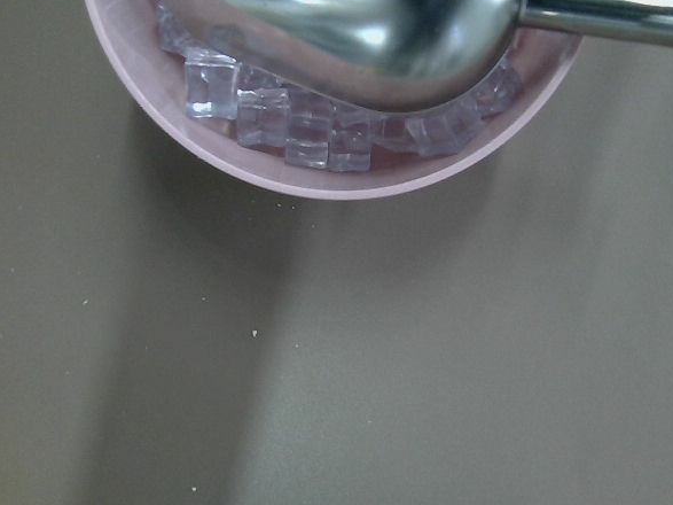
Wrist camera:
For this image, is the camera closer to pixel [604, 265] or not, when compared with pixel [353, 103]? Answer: No.
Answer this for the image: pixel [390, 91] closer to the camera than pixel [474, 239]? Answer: Yes.
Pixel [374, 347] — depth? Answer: 30.3 cm.
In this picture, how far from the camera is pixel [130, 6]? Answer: 22.6 cm.
